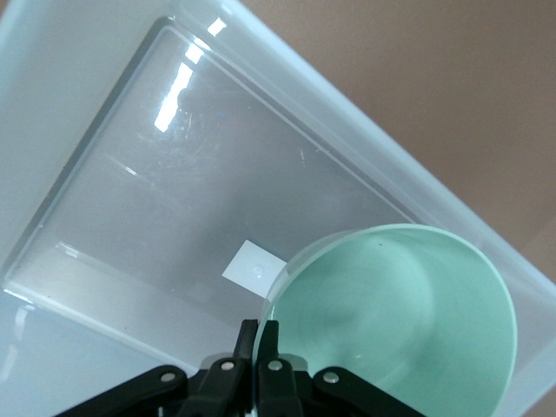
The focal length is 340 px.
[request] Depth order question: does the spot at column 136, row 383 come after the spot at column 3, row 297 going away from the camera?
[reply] No.
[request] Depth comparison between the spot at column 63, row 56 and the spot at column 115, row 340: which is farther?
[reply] The spot at column 115, row 340 is more distant.
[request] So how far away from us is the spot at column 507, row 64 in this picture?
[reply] The depth is 24.4 cm.
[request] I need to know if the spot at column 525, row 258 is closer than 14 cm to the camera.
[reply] No.
